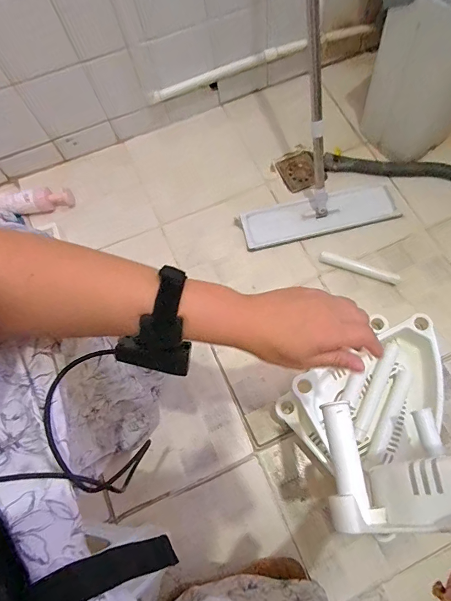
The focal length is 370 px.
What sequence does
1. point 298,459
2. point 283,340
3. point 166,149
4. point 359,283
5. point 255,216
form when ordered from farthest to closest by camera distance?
point 166,149
point 255,216
point 359,283
point 298,459
point 283,340

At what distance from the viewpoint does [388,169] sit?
38.93 inches

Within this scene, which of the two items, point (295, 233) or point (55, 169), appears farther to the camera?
point (55, 169)

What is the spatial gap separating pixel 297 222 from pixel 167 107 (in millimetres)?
509

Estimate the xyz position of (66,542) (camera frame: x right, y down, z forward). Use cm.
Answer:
(-13.7, 21.3, 33.2)

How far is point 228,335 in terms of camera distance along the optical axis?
1.085 feet

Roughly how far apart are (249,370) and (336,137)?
71.4cm

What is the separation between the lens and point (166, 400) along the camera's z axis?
32.20 inches

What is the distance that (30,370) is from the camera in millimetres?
364

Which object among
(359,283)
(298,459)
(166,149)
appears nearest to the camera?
(298,459)

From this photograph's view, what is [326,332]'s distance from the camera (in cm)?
32.8

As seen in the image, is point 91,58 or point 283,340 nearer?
point 283,340

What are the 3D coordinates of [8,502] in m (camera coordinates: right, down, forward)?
(-0.187, 0.177, 0.337)

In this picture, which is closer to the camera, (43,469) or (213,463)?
(43,469)

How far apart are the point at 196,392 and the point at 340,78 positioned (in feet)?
3.33

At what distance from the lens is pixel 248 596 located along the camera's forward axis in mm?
570

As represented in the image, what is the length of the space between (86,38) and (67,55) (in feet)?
0.19

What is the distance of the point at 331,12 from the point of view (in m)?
1.04

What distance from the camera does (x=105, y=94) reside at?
101.9 cm

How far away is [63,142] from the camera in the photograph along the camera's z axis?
3.562 feet

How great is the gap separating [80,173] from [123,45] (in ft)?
1.17

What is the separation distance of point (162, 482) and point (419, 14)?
3.451ft

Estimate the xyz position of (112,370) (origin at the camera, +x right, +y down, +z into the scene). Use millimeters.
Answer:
(-150, 96, 517)
